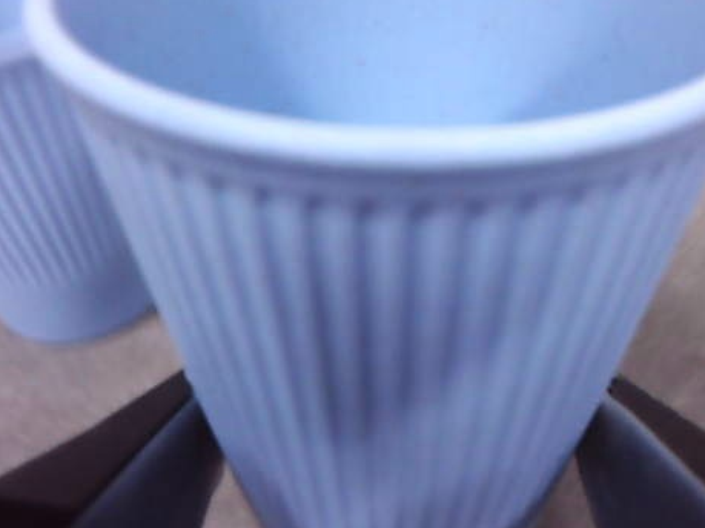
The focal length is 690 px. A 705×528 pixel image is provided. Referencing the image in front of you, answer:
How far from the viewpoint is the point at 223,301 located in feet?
0.212

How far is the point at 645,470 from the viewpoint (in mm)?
96

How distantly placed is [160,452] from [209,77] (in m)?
0.053

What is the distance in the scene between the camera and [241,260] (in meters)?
0.059

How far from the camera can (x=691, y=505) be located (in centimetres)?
8.6

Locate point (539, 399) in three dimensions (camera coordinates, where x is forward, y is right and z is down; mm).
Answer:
(73, 20, 14)

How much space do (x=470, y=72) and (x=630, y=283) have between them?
0.055 meters

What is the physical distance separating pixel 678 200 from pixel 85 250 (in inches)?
6.65

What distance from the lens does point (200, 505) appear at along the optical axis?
116mm

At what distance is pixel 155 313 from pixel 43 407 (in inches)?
1.65

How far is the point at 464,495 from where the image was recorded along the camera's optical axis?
0.084m

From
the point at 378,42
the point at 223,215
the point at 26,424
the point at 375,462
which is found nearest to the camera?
the point at 223,215

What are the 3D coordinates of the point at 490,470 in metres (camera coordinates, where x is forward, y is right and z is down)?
(0.081, 0.016, 0.024)

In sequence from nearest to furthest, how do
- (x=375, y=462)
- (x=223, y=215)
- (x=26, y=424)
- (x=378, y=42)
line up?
1. (x=223, y=215)
2. (x=375, y=462)
3. (x=378, y=42)
4. (x=26, y=424)

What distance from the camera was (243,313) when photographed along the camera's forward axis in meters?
0.065

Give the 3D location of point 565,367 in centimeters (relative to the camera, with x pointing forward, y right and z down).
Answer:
(7.0, 2.2, 1.1)

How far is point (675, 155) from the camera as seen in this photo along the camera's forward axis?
5.2cm

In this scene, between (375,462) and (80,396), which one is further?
(80,396)

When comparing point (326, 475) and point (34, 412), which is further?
point (34, 412)

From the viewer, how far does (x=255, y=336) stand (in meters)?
0.066

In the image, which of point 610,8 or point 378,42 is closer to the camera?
point 610,8

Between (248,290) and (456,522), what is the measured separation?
4.7 cm

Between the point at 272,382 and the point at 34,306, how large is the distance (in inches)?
6.26
